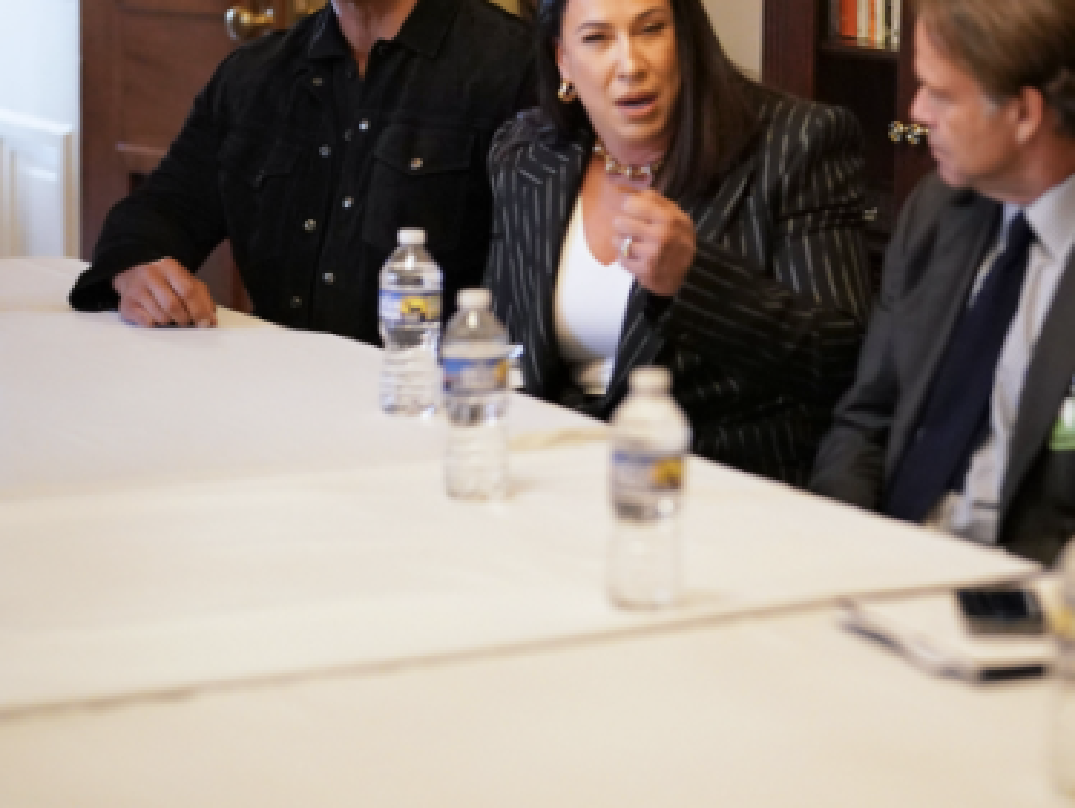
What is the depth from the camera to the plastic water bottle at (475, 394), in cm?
251.6
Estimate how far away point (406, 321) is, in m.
2.971
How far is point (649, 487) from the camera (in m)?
2.096
